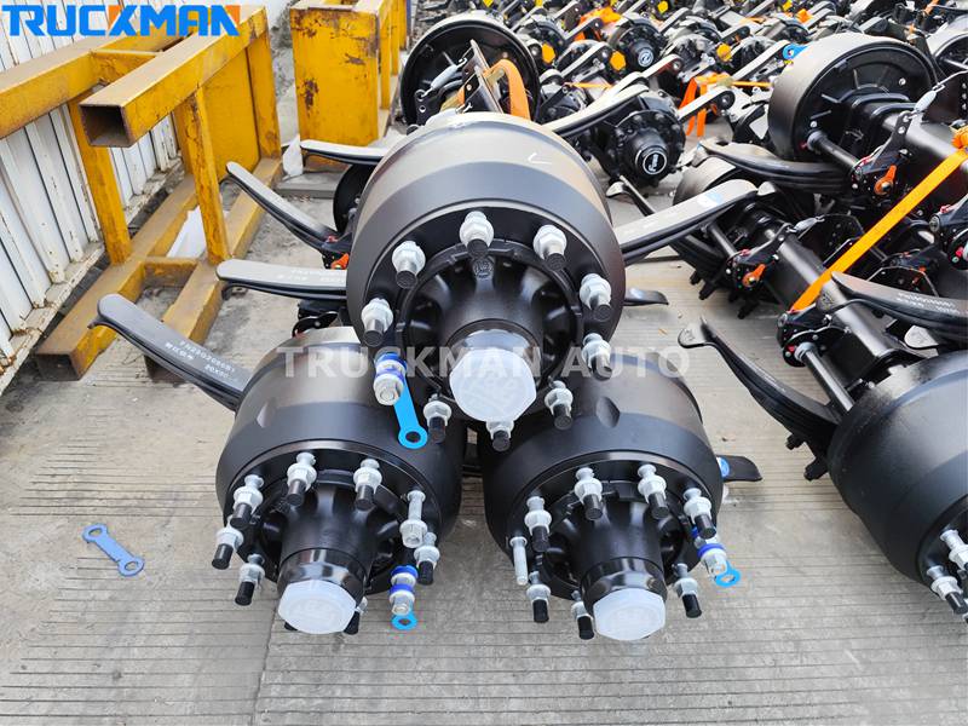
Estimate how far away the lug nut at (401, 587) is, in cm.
116.9
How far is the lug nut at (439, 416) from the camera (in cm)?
102.4
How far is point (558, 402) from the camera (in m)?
0.998
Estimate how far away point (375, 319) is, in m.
0.901
